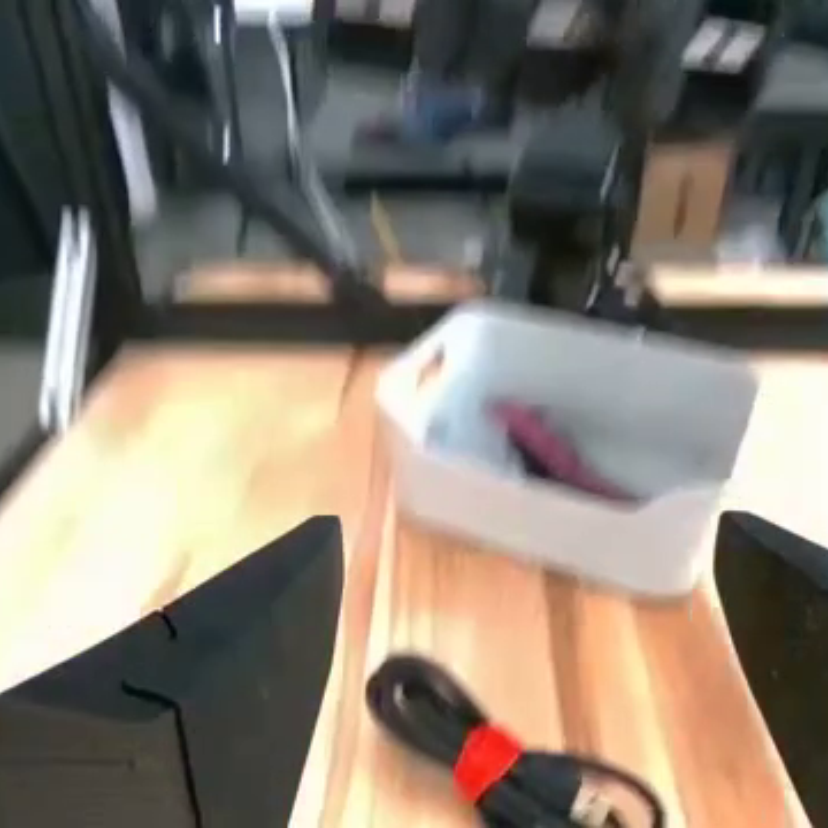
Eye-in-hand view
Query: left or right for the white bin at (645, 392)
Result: right
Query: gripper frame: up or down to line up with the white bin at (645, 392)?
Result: down
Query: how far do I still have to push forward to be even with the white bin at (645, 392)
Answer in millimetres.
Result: approx. 342 mm
